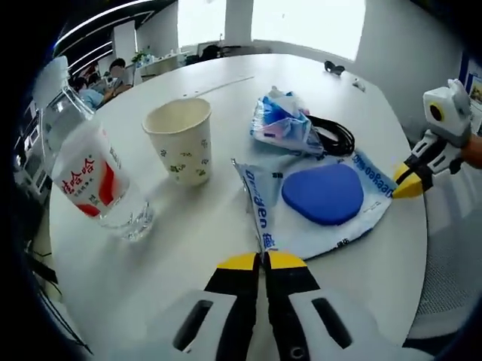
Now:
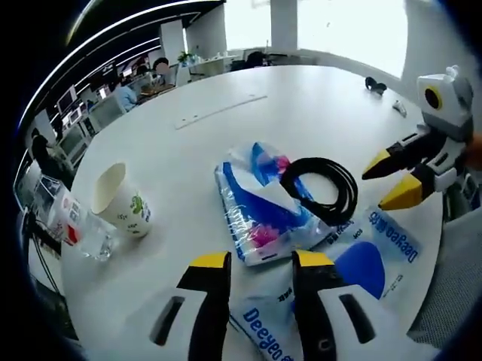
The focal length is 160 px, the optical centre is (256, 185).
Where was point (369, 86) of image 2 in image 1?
[328, 69]
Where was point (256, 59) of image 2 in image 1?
[211, 52]
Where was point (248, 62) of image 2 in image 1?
[203, 56]
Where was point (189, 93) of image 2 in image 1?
[168, 80]
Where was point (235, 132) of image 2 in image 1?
[246, 100]
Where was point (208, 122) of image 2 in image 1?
[213, 95]
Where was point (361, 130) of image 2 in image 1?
[336, 99]
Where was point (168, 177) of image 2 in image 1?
hidden
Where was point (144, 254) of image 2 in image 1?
[214, 198]
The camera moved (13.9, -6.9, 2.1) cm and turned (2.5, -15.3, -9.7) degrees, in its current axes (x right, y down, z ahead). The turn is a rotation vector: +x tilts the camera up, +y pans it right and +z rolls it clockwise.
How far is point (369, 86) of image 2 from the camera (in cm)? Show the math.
Match in image 1: (328, 69)
Lens distortion: too large to triangulate
Depth ≈ 67.0 cm
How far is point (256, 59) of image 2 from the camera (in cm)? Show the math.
Match in image 1: (211, 52)
Lens distortion: too large to triangulate
Depth ≈ 184.6 cm
